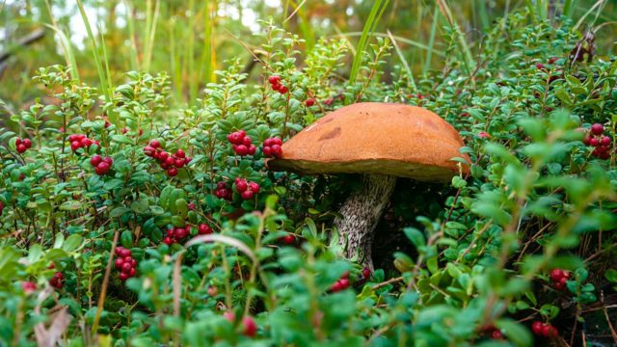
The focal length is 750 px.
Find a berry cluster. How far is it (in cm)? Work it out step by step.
Pixel: (167, 157)
Edge pixels: (145, 146), (183, 166)
Apparent size = √((183 - 145)² + (166 - 146)²) = 43 px
True size ≈ 3.2 cm
Distance = focal length · true size / apparent size = 750 · 3.2 / 43 = 55.8 cm
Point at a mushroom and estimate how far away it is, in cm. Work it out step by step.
Pixel: (373, 158)
Edge pixels: (269, 168), (458, 135)
Apparent size = √((458 - 269)² + (168 - 135)²) = 192 px
True size ≈ 13.8 cm
Distance = focal length · true size / apparent size = 750 · 13.8 / 192 = 53.9 cm
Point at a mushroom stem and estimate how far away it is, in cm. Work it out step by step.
Pixel: (363, 216)
Edge pixels: (349, 257), (378, 174)
Apparent size = √((378 - 349)² + (257 - 174)²) = 88 px
True size ≈ 6.9 cm
Distance = focal length · true size / apparent size = 750 · 6.9 / 88 = 58.8 cm
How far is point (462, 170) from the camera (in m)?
0.529
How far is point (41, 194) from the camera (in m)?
0.535
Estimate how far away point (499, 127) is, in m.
0.538
